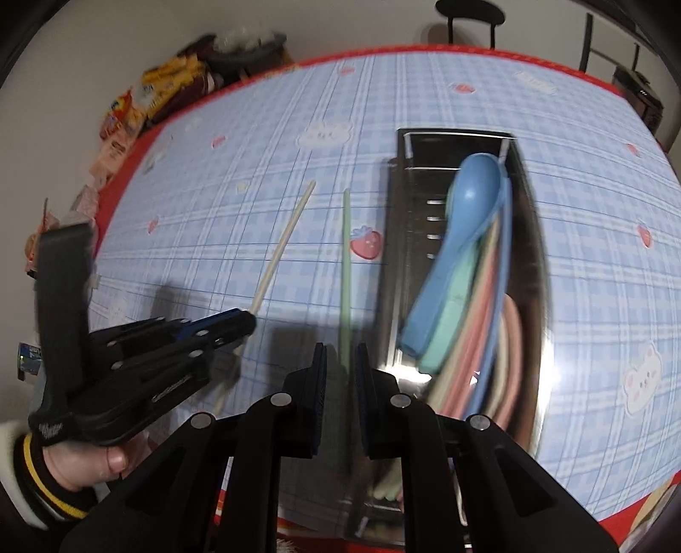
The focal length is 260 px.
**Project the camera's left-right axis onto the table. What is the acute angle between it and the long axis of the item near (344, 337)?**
about 89°

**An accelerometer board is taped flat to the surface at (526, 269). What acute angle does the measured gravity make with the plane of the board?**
about 18°

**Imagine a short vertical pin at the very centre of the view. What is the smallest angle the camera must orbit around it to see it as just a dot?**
about 26°

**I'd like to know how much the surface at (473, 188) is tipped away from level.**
about 22°

